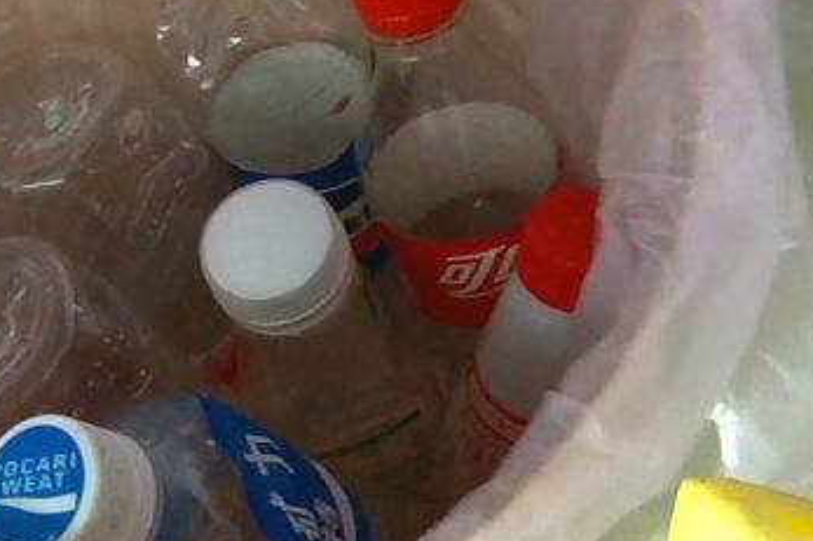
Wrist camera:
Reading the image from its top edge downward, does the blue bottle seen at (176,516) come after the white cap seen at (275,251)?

Yes

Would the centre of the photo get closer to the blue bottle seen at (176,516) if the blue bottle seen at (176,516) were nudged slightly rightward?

Yes

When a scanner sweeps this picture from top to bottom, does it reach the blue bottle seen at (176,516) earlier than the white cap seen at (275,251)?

No

